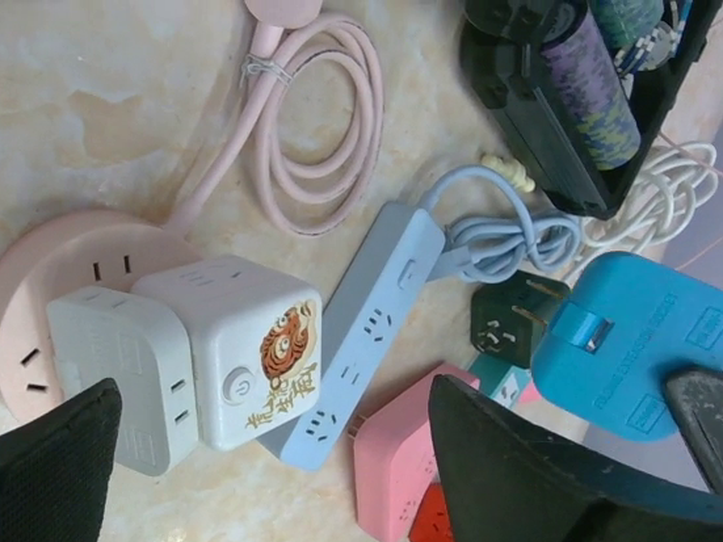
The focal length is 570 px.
The photo shows the pink power strip at [394, 452], relative to the pink round socket at [100, 248], on the right.
Pushing the pink round socket at [100, 248] to the pink power strip at [394, 452] moves it, in depth from the camera, farther
Vertical direction of the pink power strip at [394, 452] from the pink round socket at [100, 248] in the frame: down
